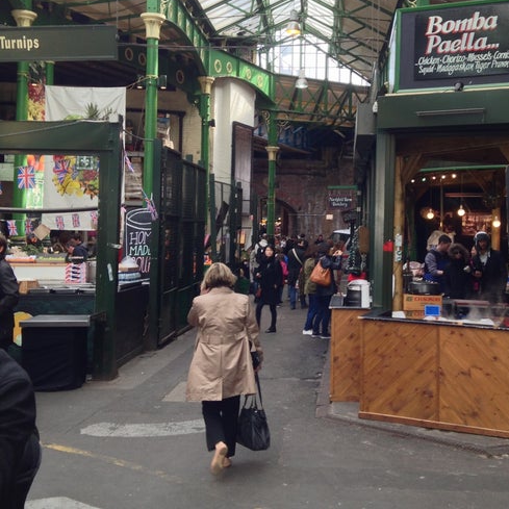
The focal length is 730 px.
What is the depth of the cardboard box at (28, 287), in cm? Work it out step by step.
Edge pixels: (18, 286), (38, 286)
Real size ≈ 28.4 cm
Size in pixels = 38 − 18 = 20 px
Distance from the camera = focal length × real size / size in pixels = 730 × 28.4 / 20 = 1036.6 cm
